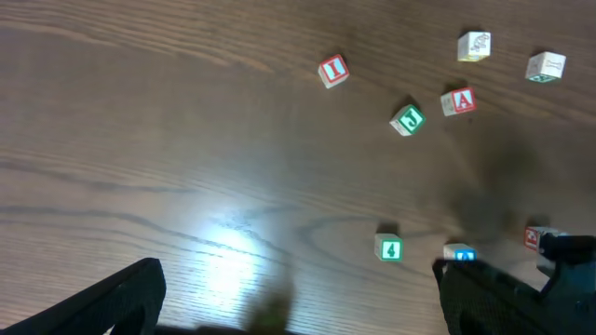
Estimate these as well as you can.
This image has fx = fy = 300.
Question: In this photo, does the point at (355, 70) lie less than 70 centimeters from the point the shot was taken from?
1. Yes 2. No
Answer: 1

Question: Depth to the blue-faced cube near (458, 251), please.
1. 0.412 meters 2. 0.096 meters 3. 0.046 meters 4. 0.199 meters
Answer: 1

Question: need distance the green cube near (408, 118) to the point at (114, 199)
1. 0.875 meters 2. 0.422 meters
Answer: 2

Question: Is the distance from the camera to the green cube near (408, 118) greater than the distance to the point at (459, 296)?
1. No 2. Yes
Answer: 2

